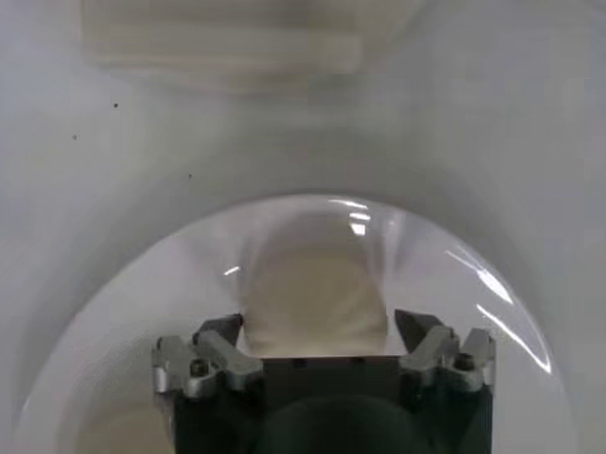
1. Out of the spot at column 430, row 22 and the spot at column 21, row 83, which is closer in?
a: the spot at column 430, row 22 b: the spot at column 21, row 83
b
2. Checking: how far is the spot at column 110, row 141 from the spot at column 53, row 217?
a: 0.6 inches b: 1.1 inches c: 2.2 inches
c
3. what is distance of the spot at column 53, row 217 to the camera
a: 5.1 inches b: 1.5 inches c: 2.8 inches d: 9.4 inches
d
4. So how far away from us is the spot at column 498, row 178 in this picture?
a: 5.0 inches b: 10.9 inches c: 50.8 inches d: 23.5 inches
b
